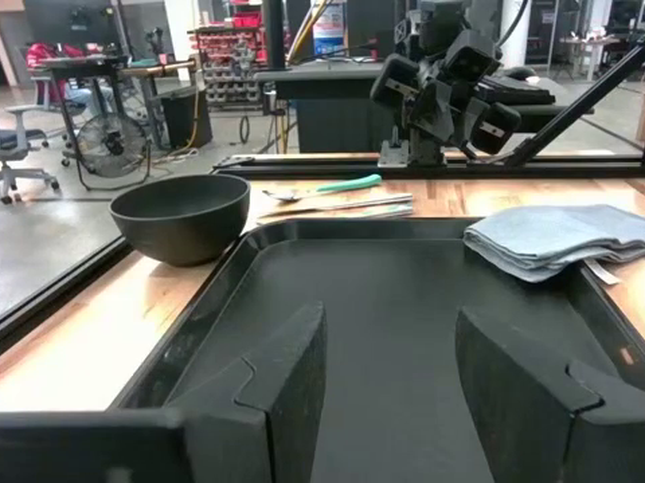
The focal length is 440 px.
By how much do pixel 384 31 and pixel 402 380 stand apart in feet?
3.999

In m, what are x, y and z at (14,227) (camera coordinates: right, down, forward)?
(-2.017, -0.091, 2.975)

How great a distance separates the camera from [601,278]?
401mm

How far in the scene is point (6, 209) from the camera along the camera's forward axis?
324.8 cm

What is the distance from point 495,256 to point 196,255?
1.047ft

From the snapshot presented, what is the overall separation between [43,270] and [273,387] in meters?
2.794

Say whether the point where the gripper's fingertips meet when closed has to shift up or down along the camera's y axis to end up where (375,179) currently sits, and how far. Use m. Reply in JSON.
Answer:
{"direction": "up", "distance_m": 0.120}

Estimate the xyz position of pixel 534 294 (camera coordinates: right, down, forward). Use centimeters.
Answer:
(20.6, 5.2, 40.9)

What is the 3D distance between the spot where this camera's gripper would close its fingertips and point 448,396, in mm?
203

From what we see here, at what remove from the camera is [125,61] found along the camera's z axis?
3.719m

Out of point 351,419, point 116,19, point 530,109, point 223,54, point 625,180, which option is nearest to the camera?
point 351,419

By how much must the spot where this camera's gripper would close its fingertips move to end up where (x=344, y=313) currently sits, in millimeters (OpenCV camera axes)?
(3, 45, 287)

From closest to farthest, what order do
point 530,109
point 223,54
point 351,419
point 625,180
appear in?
point 351,419, point 625,180, point 530,109, point 223,54

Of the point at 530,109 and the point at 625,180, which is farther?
the point at 530,109

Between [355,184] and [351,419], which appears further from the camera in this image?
[355,184]

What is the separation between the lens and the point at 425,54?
0.573 metres

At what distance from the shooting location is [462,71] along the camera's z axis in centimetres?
51.6

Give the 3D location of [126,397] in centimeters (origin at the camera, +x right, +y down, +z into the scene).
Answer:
(-11.9, 9.6, 27.3)

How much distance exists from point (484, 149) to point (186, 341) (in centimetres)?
43.2

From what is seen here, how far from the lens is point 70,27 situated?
3633 mm

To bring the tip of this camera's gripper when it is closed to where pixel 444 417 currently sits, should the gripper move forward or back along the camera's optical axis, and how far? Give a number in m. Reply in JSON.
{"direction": "forward", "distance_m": 0.158}

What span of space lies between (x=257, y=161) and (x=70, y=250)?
2.255 m

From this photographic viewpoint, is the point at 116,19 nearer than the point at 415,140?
No

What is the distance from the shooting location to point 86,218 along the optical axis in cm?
304.1

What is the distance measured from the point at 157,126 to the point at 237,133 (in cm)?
77.5

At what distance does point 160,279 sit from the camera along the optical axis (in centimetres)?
47.7

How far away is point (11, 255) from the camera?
261.7 cm
